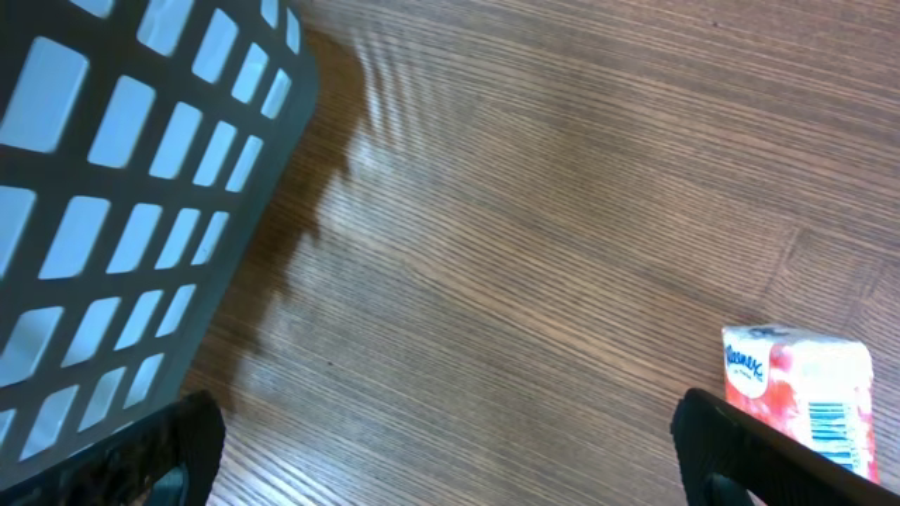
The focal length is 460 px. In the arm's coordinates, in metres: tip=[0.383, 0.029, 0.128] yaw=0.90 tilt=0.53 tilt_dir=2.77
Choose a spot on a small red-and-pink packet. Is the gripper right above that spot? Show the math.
Small red-and-pink packet: at (798, 371)
Spot straight below the gripper: (495, 335)
Error right in the image ≈ 0.112 m
Error up in the image ≈ -0.003 m
Image right, in the arm's axes = (cos(yaw), sin(yaw)) = (cos(0.90), sin(0.90)) = (0.622, 0.783)
Image up, in the arm's axes = (-sin(yaw), cos(yaw)) = (-0.783, 0.622)
Move = error right · image right + error up · image up = 0.112 · (0.622, 0.783) + (-0.003) · (-0.783, 0.622) = (0.072, 0.086) m
New position = tip + move = (0.383, 0.029) + (0.072, 0.086) = (0.455, 0.115) m
Length of the move = √(0.072² + 0.086²) = 0.112 m
Lined up (within 0.02 m)? 0.112 ≥ 0.02, so no
